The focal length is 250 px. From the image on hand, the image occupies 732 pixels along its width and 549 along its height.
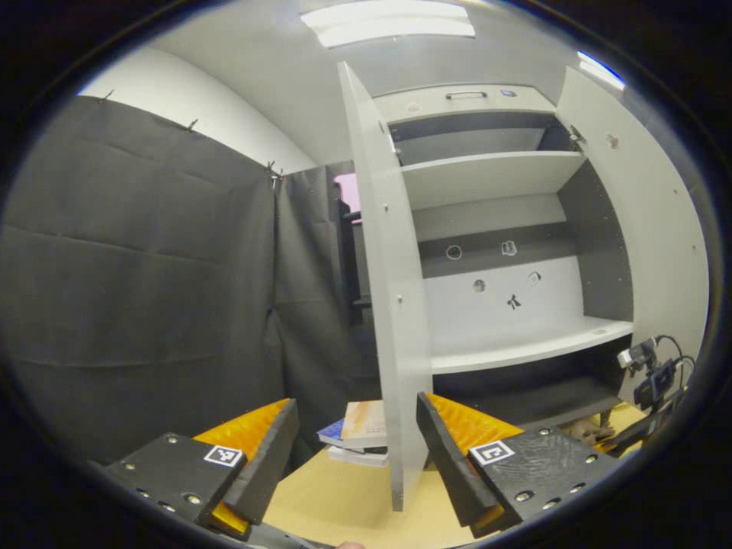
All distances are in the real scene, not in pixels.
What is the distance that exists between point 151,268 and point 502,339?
115.8 cm

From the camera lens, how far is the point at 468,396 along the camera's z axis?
602 millimetres

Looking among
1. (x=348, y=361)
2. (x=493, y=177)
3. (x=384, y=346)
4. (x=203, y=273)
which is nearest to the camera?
(x=384, y=346)

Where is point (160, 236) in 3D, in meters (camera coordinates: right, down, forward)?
(-0.724, -0.157, 0.630)

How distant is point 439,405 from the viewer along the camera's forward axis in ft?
0.400

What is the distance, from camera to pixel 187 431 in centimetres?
51.3

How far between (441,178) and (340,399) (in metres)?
1.171

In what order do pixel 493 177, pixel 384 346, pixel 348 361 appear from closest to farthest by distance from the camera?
pixel 384 346
pixel 493 177
pixel 348 361

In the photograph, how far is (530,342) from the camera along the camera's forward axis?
0.597 m

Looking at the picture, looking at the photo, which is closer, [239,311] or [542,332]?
[542,332]

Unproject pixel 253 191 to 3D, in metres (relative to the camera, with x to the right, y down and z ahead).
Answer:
(-0.632, -0.546, 1.210)

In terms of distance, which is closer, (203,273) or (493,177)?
(493,177)

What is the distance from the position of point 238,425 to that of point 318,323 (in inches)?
43.73

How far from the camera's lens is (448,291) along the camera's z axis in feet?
2.293

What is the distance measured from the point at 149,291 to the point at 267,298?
0.624 m

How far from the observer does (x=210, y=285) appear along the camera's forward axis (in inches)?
32.53

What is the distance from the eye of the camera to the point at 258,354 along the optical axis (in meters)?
0.977

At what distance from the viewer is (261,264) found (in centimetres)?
117.4

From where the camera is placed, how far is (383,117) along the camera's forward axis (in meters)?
0.512

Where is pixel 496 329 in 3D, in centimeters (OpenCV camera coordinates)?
(39.3, 18.2, 63.8)

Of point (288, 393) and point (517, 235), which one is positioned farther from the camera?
point (288, 393)

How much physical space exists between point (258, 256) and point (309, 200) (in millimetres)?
476

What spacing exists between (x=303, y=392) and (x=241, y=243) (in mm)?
913
